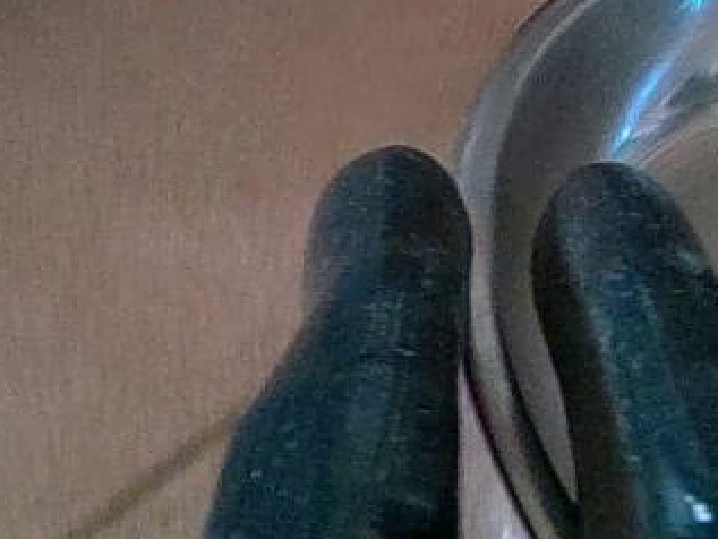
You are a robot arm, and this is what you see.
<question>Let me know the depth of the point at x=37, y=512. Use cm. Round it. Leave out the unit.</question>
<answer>13</answer>
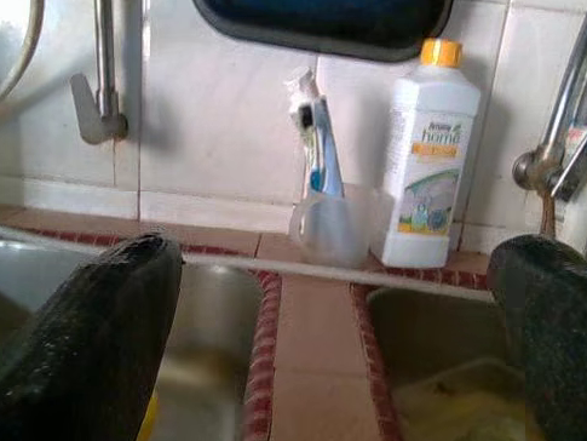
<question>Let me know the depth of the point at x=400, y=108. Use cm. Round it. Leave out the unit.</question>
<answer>49</answer>
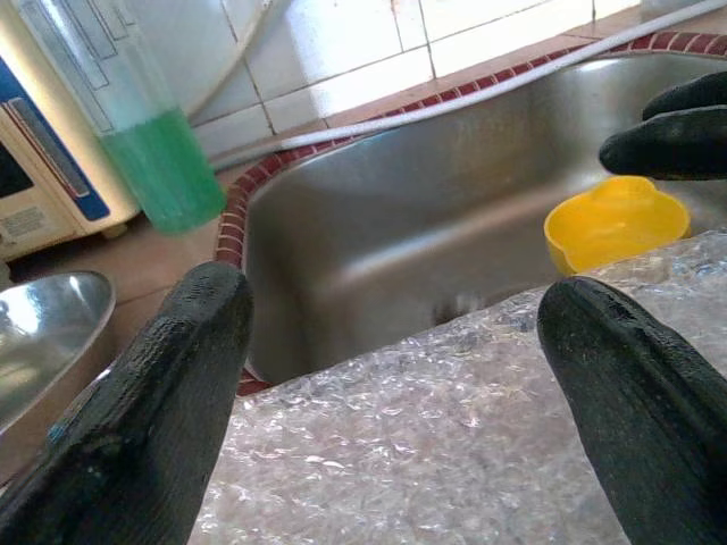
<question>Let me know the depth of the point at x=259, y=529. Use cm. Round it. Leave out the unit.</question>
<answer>12</answer>
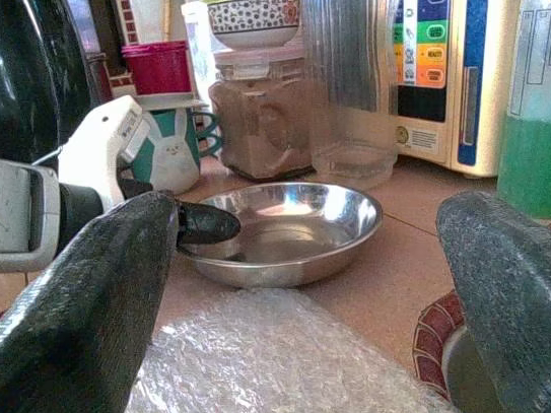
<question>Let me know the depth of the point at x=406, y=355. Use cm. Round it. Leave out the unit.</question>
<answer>22</answer>
